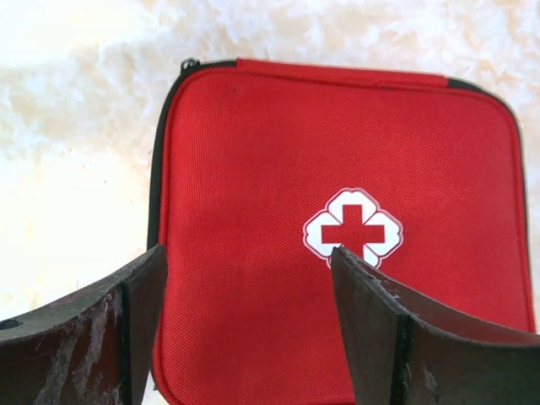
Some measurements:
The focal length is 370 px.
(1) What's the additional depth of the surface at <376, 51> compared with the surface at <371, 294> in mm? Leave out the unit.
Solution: 266
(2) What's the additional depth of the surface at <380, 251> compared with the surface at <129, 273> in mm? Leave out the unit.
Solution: 133
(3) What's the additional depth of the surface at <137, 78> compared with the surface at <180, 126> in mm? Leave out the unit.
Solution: 94
